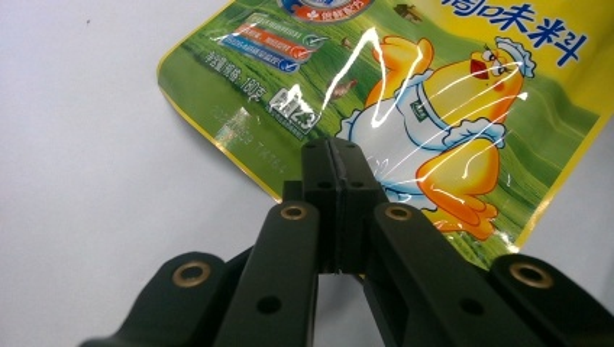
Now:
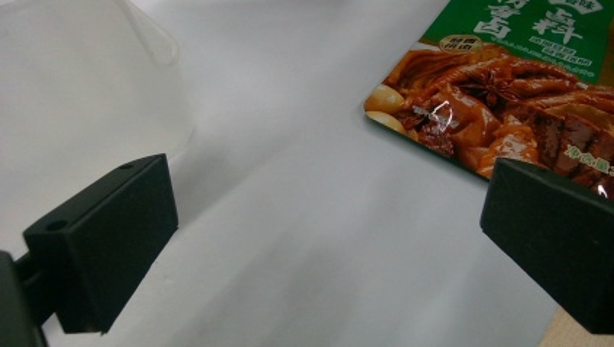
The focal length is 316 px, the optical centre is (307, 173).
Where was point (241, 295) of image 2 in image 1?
out of view
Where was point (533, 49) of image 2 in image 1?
out of view
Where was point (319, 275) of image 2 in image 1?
out of view
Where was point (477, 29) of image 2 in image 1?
out of view
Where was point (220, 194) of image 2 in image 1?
out of view
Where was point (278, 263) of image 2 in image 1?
out of view
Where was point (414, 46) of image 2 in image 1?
out of view
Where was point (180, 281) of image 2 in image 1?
out of view
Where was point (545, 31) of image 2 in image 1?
out of view
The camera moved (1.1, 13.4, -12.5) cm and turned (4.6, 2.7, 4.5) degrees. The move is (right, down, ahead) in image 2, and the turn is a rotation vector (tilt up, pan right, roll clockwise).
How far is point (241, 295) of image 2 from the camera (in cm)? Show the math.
Match in image 1: out of view, so can't triangulate
Depth ≈ 13.0 cm
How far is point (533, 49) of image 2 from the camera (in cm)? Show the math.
Match in image 1: out of view, so can't triangulate
Depth ≈ 19.9 cm
